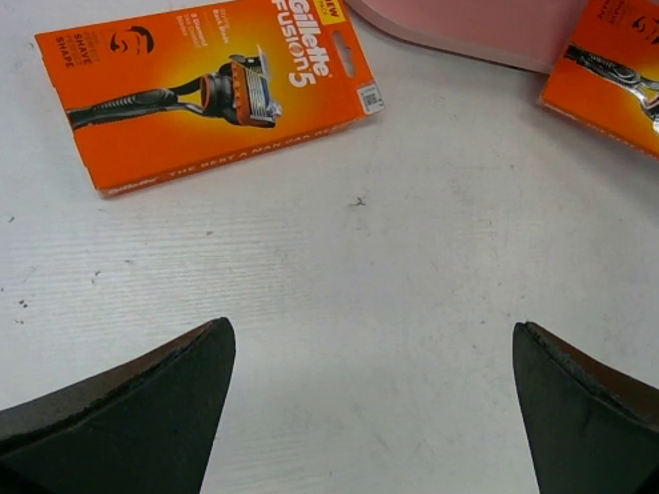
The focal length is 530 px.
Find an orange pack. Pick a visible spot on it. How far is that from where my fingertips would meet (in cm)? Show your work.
Where the fingertips would meet: at (374, 329), depth ~ 14.9 cm
Orange pack: at (177, 93), depth ~ 32.9 cm
Forward = object depth - fingertip depth = 32.9 - 14.9 = 18.0 cm
Right of the fingertips ~ -13.1 cm
Down from the fingertips ~ -12.8 cm
Distance = sqrt(forward**2 + right**2 + down**2) = sqrt(18.0**2 + (-13.1)**2 + (-12.8)**2) = 25.7 cm
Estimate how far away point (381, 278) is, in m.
0.39
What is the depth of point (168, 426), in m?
0.11
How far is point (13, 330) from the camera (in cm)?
30.5
